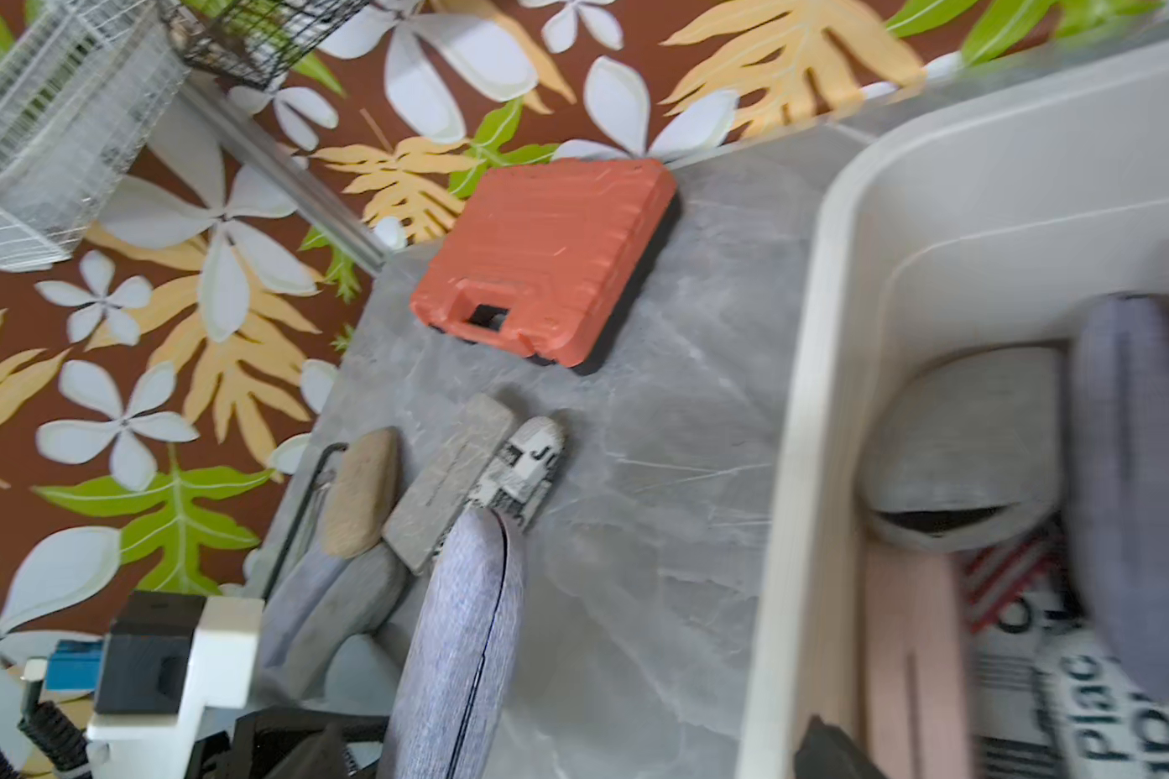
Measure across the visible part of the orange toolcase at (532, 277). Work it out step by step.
Actual size ≈ 19.0 cm
Edges: (497, 347), (591, 162)
Size in the image = √((591 − 497)² + (347 − 162)²) = 208 px
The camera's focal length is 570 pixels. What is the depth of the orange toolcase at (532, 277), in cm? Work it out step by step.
Depth = focal length × actual size / size in the image = 570 × 19.0 / 208 = 52.1 cm
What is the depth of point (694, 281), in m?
0.49
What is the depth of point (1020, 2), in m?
0.40
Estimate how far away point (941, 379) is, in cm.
23.1
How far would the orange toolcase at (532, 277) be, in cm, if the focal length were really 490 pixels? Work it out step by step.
Depth = focal length × actual size / size in the image = 490 × 19.0 / 208 = 44.8 cm
